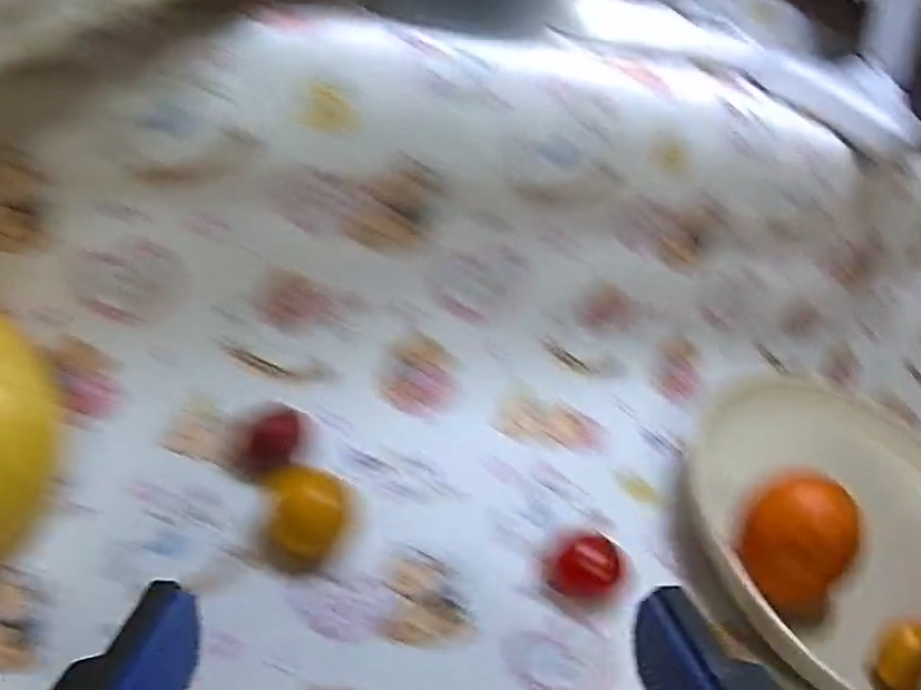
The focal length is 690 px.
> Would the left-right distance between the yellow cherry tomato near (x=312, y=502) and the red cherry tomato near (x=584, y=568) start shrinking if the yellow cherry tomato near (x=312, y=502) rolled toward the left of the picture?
no
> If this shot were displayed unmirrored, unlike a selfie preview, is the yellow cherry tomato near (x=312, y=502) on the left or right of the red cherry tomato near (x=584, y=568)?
left
